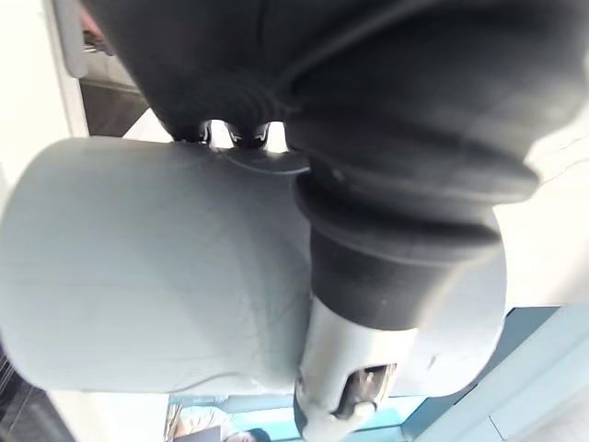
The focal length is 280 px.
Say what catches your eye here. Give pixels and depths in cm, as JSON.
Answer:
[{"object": "cup", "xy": [139, 277], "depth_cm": 7.9}]

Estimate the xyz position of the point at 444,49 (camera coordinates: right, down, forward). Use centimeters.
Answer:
(2.1, -2.7, 4.2)

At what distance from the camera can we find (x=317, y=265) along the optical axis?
6.6 cm

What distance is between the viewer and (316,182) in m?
0.06

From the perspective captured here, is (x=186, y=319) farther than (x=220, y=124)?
No

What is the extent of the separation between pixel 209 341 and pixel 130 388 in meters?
0.03

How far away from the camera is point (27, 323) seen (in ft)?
0.26

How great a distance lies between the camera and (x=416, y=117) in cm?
4.6

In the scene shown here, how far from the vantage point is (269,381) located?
0.09 m

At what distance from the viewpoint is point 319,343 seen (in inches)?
2.89

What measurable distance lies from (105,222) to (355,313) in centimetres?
7.5

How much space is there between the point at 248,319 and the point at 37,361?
64mm

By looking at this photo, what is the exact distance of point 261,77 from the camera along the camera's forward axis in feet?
0.20

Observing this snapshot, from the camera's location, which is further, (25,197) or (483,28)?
(25,197)

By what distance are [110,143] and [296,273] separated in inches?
2.93

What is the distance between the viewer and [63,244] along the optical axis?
0.08 meters

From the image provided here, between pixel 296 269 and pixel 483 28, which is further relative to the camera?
pixel 296 269

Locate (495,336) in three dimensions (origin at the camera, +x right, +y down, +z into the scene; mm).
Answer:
(65, 36, 94)
